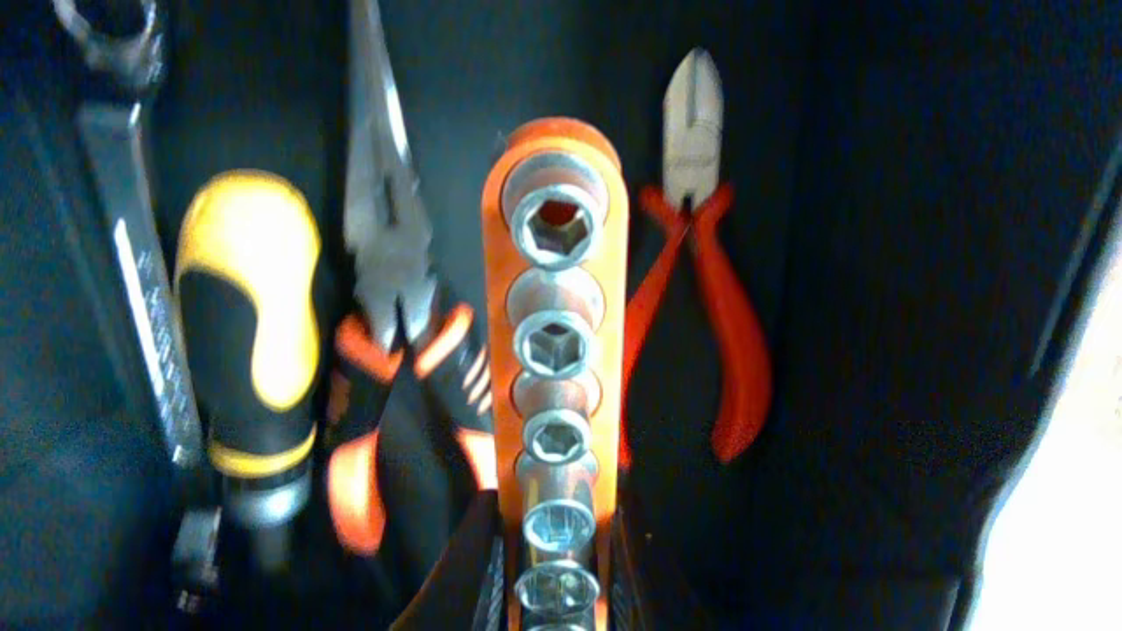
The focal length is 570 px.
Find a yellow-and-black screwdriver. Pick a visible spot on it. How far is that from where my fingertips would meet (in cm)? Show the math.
Where the fingertips would meet: pixel (558, 518), depth: about 9.5 cm
Yellow-and-black screwdriver: pixel (248, 255), depth: about 11.4 cm
Forward = object depth - fingertip depth = 11.4 - 9.5 = 1.9 cm
Right of the fingertips: about -6.3 cm
Down from the fingertips: about -4.6 cm
Total distance = sqrt(forward^2 + right^2 + down^2) = sqrt(1.9^2 + (-6.3)^2 + (-4.6)^2) = 8.0 cm
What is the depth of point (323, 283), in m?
0.130
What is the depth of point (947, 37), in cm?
9.2
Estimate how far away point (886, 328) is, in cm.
10.9
